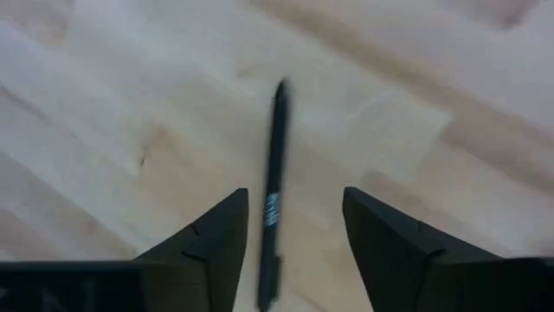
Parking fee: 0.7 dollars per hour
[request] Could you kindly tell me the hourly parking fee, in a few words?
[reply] 0.7 dollars per hour
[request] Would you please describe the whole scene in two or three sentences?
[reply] A dark pen lies on a pale, wood-patterned surface with light and brownish patches. Two black gripper fingers reach in from the bottom of the picture, one on each side of it. The image is a little blurry.
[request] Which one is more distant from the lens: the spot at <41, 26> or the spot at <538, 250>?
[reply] The spot at <41, 26> is deeper.
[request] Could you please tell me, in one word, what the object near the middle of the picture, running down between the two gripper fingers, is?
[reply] Pen
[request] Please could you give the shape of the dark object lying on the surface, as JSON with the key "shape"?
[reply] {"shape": "long and thin"}
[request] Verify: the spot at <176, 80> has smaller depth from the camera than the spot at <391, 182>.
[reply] Nope.
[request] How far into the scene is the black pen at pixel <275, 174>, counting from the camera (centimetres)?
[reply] The black pen at pixel <275, 174> sits about 17.1 centimeters away.
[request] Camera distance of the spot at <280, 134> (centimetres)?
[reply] I'd say 16.9 centimeters.
